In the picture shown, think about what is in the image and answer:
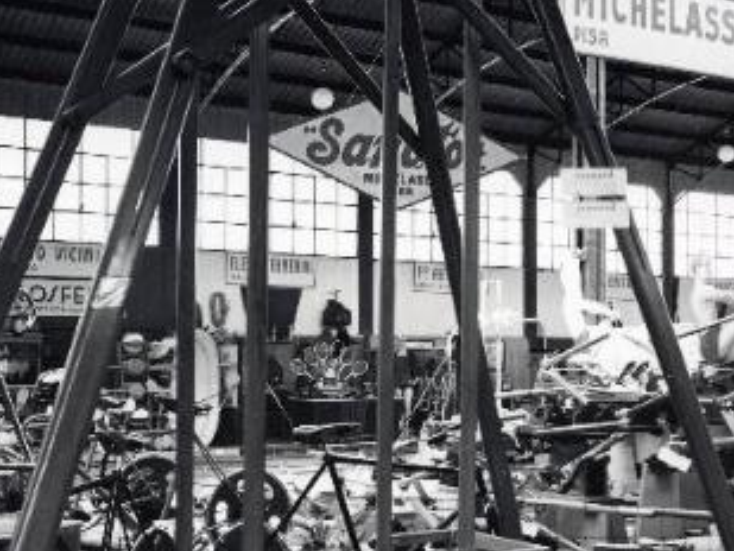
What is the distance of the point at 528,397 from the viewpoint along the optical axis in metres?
6.76

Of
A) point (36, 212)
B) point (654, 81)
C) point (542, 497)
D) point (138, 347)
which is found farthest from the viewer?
point (654, 81)

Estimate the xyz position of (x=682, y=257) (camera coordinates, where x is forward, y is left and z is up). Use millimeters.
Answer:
(26304, -7728, 449)

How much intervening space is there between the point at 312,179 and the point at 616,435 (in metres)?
17.6

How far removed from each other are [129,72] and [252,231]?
0.40 metres

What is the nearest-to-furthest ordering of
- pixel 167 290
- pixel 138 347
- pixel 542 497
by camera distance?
pixel 542 497, pixel 138 347, pixel 167 290

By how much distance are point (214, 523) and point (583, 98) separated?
11.6ft

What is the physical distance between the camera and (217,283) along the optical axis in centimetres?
2152

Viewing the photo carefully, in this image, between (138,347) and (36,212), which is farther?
(138,347)

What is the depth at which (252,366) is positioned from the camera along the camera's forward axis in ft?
7.52

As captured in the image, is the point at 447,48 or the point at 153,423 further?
the point at 447,48

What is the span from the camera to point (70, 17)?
17124 mm

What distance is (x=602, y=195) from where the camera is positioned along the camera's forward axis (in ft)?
9.04

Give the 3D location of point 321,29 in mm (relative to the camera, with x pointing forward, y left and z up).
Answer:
(2999, 116, 654)

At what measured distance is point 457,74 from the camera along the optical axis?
21.1 m

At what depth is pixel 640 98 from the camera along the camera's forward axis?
21.7 m

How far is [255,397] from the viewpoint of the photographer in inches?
89.2

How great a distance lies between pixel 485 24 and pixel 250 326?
0.92 m

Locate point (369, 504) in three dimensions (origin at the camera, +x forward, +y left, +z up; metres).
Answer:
(6.17, -0.01, -1.30)

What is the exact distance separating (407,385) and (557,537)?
12664mm

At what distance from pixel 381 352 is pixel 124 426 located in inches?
226

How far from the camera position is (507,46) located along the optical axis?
2.65 metres

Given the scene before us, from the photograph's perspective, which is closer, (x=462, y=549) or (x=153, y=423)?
(x=462, y=549)
